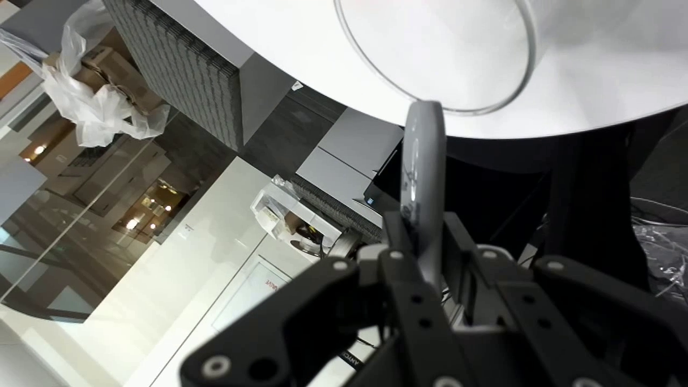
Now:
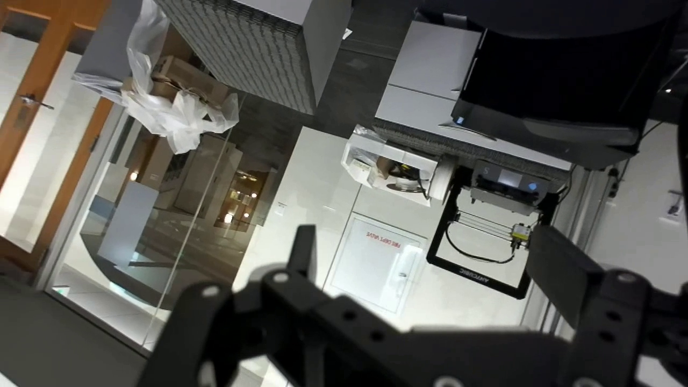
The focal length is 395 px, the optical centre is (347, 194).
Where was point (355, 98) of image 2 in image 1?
[292, 146]
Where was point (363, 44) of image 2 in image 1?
[310, 101]
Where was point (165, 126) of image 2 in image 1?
[77, 114]
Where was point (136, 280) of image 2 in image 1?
out of view
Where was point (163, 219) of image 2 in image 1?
[54, 205]
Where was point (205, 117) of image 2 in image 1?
[127, 119]
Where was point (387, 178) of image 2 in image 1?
[293, 234]
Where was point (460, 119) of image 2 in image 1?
[370, 200]
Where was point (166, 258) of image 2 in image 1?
[40, 248]
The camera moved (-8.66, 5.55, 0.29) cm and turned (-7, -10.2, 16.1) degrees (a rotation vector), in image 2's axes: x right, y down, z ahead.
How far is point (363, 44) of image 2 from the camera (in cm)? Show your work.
In image 1: (310, 101)
Lens distortion: small
With the camera's turn undone = (310, 101) rotated by (7, 10.2, -16.1) degrees = (348, 54)
Parallax in x = 348 - 363 = -15 px
Pixels from centre = 348 - 347 = 1 px
Depth = (focal length × move right - pixels from centre × move ahead) / parallax = (395 × (-8.66) - 1 × 0.29) / (-15) = (-3420.7 - 0.29) / (-15) = -3420.99 / (-15) = 228.1 cm
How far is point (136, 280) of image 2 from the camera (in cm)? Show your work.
In image 1: out of view, so can't triangulate
Depth ≈ 424.6 cm
